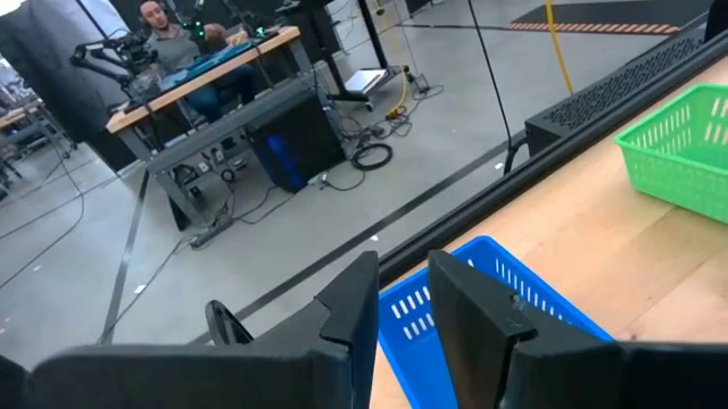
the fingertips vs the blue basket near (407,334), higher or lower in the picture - higher
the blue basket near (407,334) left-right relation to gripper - right
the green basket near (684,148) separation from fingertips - 388 mm
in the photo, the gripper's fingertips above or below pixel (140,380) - above
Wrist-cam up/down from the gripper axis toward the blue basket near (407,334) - down
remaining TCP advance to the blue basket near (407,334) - 149 mm
